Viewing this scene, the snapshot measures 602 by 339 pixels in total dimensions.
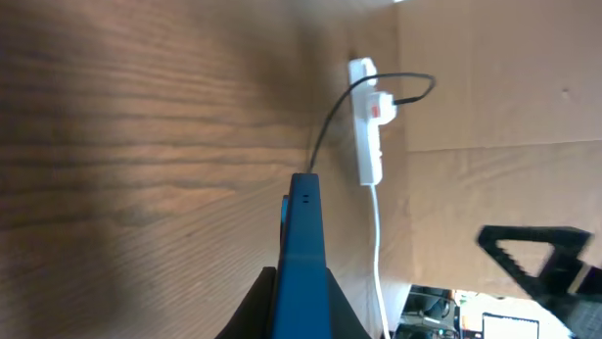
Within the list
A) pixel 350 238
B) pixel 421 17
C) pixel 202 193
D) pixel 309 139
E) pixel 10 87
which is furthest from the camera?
pixel 421 17

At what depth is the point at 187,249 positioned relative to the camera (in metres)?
0.213

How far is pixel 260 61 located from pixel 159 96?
12.5 cm

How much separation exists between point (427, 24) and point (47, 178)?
36.05 inches

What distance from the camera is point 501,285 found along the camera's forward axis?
0.846 m

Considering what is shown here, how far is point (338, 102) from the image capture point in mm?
469

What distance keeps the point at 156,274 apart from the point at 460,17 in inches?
35.44

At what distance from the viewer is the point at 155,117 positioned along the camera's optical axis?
0.195 meters

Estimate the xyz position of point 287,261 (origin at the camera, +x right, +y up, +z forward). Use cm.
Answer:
(-0.3, -2.1, 7.2)

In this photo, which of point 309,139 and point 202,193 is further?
point 309,139

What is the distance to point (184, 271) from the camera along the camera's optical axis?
210 millimetres

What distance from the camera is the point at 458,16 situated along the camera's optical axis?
0.801m

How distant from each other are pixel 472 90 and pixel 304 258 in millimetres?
887

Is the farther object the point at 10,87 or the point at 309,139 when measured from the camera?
the point at 309,139

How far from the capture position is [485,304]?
7.698 feet

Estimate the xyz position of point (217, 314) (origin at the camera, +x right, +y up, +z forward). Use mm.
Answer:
(-62, -109, 236)

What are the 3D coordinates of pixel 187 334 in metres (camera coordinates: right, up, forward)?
(-0.076, -0.110, 0.210)

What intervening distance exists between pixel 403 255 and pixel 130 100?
2.637 feet

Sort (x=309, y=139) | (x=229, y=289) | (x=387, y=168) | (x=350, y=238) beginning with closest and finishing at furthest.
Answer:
(x=229, y=289) < (x=309, y=139) < (x=350, y=238) < (x=387, y=168)

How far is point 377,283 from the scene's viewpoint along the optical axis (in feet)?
1.933

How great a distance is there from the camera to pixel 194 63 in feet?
0.738

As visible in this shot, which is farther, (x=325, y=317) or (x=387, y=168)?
(x=387, y=168)

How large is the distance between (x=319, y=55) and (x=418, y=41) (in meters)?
0.563
